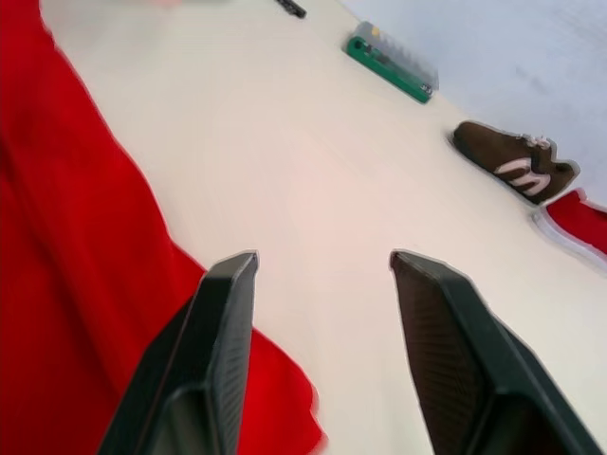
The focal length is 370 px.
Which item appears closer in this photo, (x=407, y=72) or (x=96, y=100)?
(x=96, y=100)

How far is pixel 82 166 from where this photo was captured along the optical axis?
190 mm

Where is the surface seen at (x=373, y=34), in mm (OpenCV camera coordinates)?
(113, -304, 591)

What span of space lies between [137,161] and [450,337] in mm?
203

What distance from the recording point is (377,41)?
58.2 cm

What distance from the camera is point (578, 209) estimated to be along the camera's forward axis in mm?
475

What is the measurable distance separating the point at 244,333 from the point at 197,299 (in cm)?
1.5

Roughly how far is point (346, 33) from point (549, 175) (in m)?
0.376

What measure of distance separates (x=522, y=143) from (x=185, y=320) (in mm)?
560

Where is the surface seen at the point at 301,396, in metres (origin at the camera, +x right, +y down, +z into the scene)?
(-0.001, 0.077, 0.165)

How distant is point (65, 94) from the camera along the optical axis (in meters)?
0.216

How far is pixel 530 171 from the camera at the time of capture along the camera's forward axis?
0.508 meters

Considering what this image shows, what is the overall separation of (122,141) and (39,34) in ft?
0.325

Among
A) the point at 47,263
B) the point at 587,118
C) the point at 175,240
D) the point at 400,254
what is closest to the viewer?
the point at 400,254

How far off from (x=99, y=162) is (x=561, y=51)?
65.3 centimetres

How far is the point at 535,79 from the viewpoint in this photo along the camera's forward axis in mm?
579

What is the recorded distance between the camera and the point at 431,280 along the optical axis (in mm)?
76

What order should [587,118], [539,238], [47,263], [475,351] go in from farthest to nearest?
[587,118]
[539,238]
[47,263]
[475,351]

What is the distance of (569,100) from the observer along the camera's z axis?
1.840 ft

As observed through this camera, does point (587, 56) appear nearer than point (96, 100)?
No

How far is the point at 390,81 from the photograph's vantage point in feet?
1.808

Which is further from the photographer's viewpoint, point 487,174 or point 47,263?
point 487,174

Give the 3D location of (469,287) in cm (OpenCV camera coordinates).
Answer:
(3.2, 1.2, 7.2)
